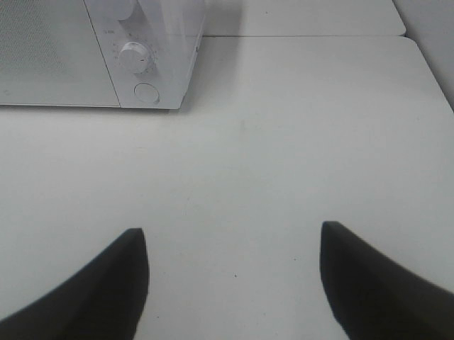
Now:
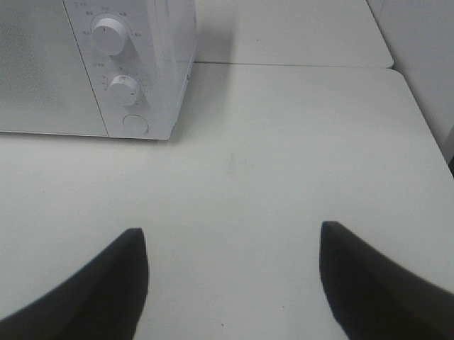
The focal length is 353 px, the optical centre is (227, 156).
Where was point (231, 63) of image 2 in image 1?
[240, 36]
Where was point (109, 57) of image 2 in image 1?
[119, 22]
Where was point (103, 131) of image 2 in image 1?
[115, 101]
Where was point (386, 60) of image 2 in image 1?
[398, 28]
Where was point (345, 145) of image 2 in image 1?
[356, 111]
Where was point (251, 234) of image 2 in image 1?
[262, 195]
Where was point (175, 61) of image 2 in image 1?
[184, 30]
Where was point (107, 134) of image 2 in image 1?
[119, 104]
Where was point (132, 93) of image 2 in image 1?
[142, 59]
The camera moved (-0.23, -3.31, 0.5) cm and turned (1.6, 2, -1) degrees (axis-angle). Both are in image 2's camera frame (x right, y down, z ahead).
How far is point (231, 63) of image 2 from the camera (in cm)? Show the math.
In image 1: (240, 36)
Lens distortion: small
With the camera's turn undone = (240, 36) rotated by (-1.6, -2, 1) degrees = (230, 47)
Parallax in y = 47 - 63 = -16 px
Pixels from centre = 47 - 156 = -109 px
Depth = (focal length * move down - pixels from centre * move ahead) / parallax = (353 * (-3.31) - (-109) * 0.5) / (-16) = (-1168.43 - (-54.5)) / (-16) = -1113.93 / (-16) = 69.6 cm
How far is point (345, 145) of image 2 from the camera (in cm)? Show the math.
In image 1: (356, 111)
Lens distortion: small
With the camera's turn undone = (356, 111) rotated by (-1.6, -2, 1) degrees = (342, 124)
Parallax in y = 124 - 145 = -21 px
Pixels from centre = 124 - 156 = -32 px
Depth = (focal length * move down - pixels from centre * move ahead) / parallax = (353 * (-3.31) - (-32) * 0.5) / (-21) = (-1168.43 - (-16)) / (-21) = -1152.43 / (-21) = 54.9 cm
